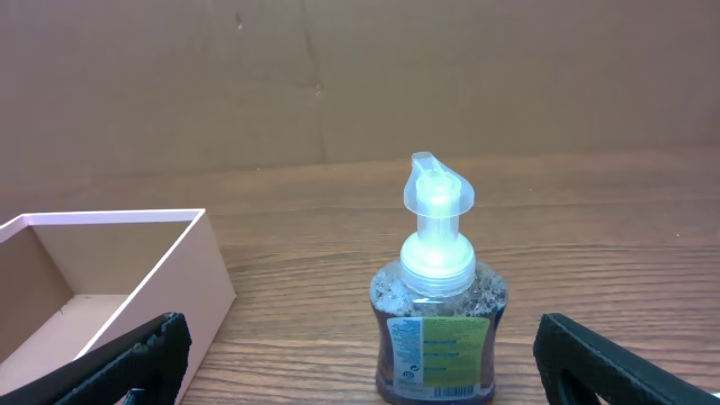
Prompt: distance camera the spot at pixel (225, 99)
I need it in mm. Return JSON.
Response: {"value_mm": 589}

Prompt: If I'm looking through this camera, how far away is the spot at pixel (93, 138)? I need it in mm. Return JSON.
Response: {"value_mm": 642}

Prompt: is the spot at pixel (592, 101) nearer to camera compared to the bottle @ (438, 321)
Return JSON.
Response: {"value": false}

